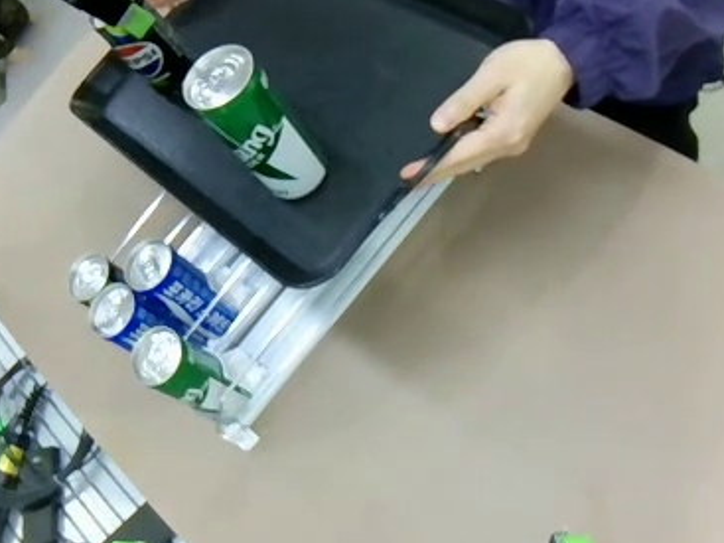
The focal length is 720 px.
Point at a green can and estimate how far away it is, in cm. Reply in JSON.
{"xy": [174, 368], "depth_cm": 58.1}
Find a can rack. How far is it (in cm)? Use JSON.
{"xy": [279, 328], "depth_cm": 71.6}
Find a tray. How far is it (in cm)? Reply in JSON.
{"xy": [362, 38], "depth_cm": 60.8}
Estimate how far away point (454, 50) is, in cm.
57.2
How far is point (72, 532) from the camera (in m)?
0.901
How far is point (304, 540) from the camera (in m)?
0.642
